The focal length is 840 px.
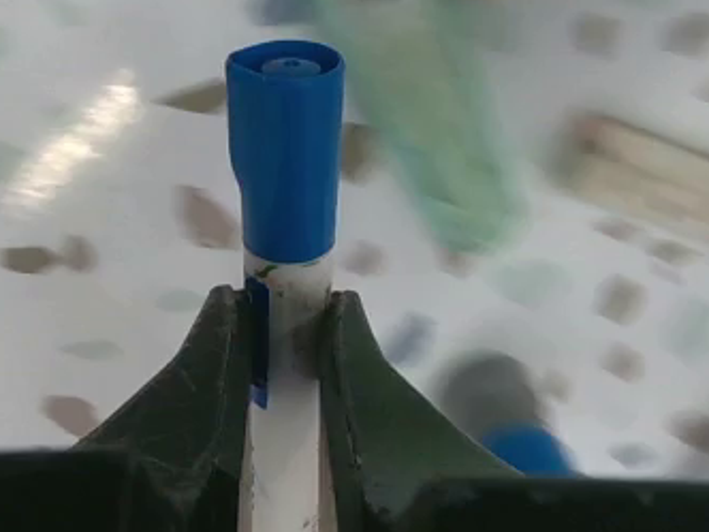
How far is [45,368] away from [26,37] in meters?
0.090

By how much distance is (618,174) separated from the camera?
20.7cm

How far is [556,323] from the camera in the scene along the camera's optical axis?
24.2 cm

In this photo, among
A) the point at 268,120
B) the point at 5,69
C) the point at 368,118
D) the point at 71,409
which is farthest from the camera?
the point at 71,409

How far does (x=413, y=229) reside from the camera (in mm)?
218

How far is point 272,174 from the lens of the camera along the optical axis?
117mm

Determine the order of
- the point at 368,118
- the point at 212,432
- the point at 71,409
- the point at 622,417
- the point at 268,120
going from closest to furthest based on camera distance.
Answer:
the point at 212,432, the point at 268,120, the point at 368,118, the point at 71,409, the point at 622,417

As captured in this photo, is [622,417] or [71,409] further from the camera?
[622,417]

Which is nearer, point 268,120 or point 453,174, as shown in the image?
point 268,120

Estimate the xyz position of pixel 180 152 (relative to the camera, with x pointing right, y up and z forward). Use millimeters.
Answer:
(-42, 27, 197)

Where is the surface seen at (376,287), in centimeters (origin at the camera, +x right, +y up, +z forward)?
(0.6, -0.5, 22.6)

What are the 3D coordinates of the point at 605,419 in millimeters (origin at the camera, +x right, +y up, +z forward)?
(76, -46, 264)

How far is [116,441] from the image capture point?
0.082m

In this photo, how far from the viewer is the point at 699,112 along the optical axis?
214mm

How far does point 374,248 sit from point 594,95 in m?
0.066

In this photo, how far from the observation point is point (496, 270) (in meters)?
0.229

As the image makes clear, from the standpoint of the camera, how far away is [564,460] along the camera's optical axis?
0.706 feet

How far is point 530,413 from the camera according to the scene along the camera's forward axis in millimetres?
250

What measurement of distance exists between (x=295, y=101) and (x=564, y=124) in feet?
0.387

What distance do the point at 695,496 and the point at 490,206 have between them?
0.180m

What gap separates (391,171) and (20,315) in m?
0.102

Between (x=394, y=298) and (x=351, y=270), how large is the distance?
15 millimetres
